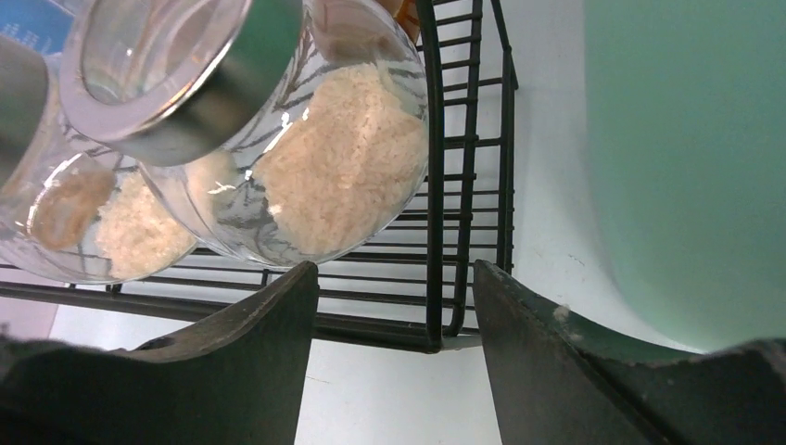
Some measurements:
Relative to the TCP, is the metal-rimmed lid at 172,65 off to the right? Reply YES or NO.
NO.
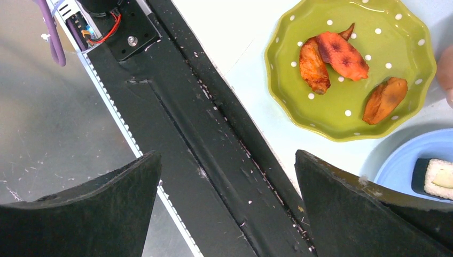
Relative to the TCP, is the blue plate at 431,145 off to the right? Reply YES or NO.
YES.
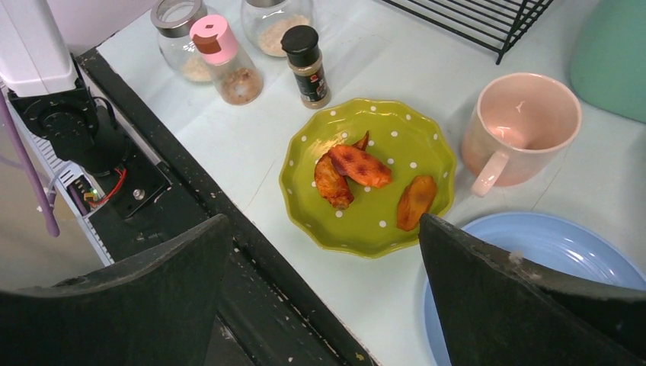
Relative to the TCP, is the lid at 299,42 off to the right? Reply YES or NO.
NO.
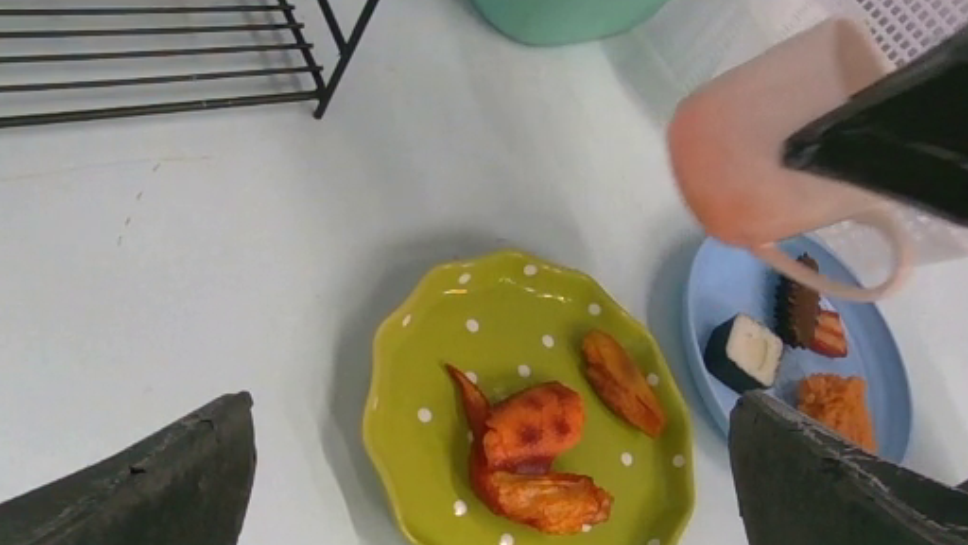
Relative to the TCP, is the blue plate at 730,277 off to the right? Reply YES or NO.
YES.
